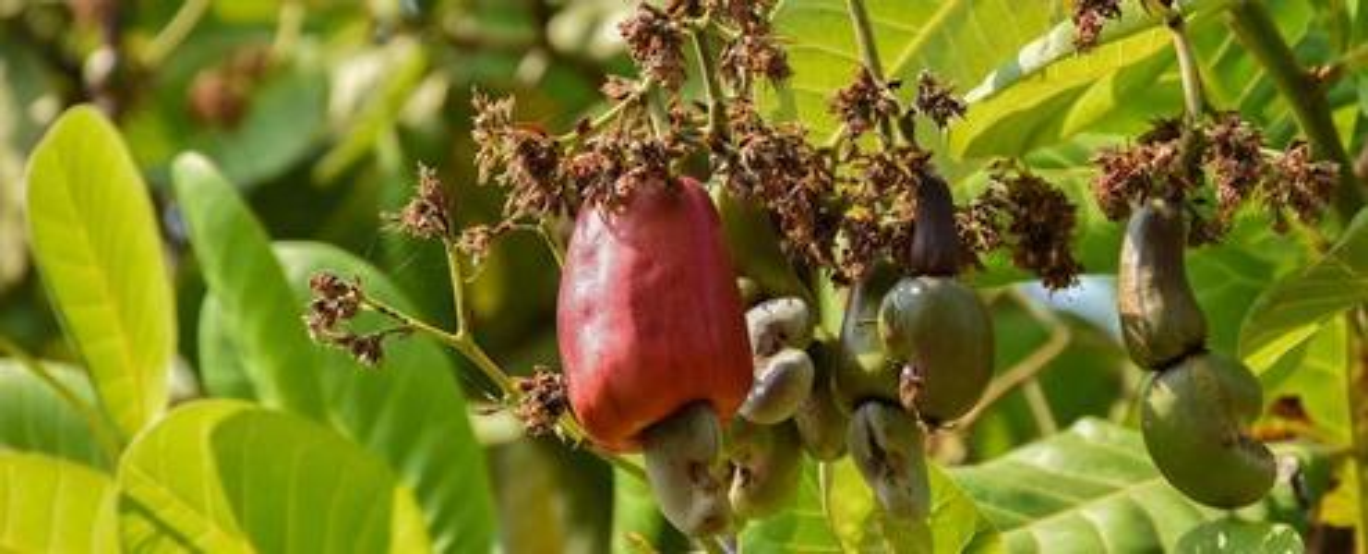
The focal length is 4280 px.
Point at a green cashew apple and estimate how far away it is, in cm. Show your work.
Location: (1158, 289)
Opposite edges: (1150, 203), (1164, 367)
Size in pixels = √((1164 - 1150)² + (367 - 203)²) = 165 px
Actual size ≈ 4.1 cm
Distance = focal length × actual size / size in pixels = 4280 × 4.1 / 165 = 106.4 cm
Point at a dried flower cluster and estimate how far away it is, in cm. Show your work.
Location: (1214, 164)
Opposite edges: (1100, 170), (1336, 178)
Size in pixels = √((1336 - 1100)² + (178 - 170)²) = 236 px
Actual size ≈ 5.9 cm
Distance = focal length × actual size / size in pixels = 4280 × 5.9 / 236 = 107.0 cm
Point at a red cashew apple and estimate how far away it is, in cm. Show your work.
Location: (652, 314)
Opposite edges: (635, 450), (660, 184)
Size in pixels = √((660 - 635)² + (450 - 184)²) = 267 px
Actual size ≈ 6.4 cm
Distance = focal length × actual size / size in pixels = 4280 × 6.4 / 267 = 102.6 cm
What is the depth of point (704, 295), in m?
1.031
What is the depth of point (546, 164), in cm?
106.6
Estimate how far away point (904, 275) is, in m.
1.060
